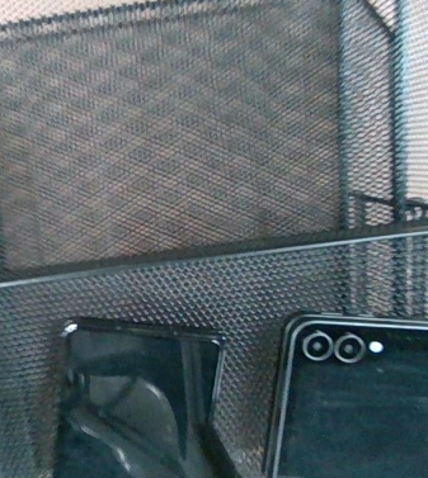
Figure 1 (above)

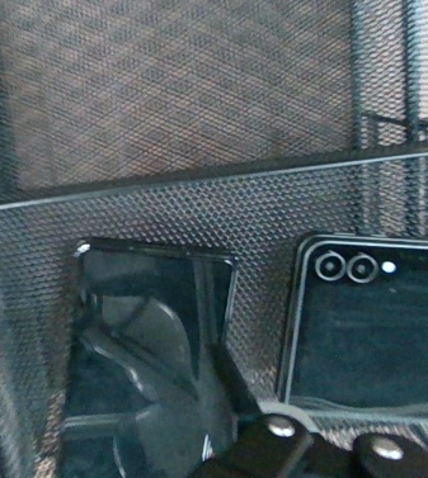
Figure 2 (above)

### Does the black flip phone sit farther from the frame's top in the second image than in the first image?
No

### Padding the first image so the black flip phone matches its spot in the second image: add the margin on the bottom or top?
Bottom

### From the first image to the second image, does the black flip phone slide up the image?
Yes

